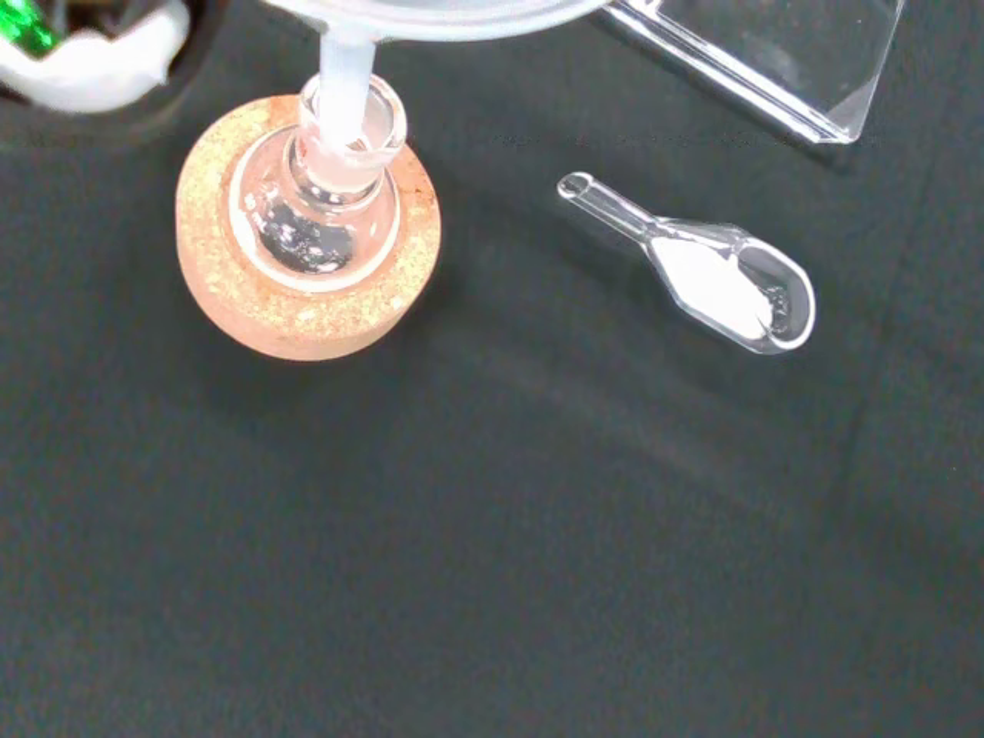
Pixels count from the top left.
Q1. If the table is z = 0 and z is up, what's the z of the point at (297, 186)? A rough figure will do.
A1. Its height is 54 mm.

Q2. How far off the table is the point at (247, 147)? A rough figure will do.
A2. It's 30 mm up.

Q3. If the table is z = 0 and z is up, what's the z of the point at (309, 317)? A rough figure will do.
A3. Its height is 26 mm.

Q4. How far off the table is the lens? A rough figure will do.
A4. It's 300 mm up.

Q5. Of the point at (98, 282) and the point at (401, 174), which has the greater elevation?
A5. The point at (401, 174) is higher.

